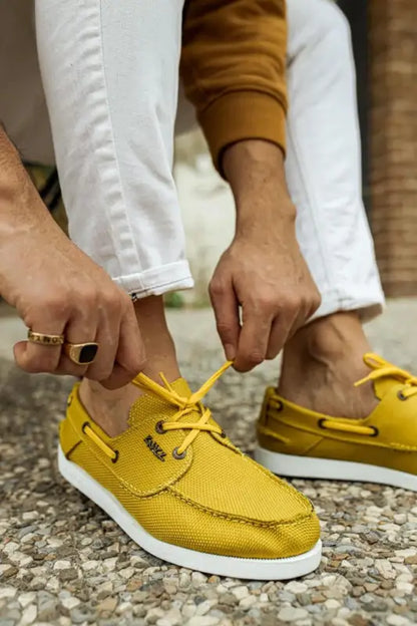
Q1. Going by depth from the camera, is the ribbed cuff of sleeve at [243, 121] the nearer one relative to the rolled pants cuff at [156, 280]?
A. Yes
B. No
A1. B.

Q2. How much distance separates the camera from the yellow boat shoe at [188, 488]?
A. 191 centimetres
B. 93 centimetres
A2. B.

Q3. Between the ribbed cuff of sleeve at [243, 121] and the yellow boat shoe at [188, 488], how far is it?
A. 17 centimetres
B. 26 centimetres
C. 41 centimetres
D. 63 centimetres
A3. C.

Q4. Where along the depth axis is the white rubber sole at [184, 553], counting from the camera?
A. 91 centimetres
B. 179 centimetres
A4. A.

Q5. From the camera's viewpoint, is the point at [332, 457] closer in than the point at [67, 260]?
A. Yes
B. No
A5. B.

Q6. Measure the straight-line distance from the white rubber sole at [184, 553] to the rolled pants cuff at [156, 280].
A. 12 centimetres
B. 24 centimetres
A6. B.

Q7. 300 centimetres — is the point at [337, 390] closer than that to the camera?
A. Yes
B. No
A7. A.

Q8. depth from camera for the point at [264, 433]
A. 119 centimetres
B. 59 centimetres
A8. A.

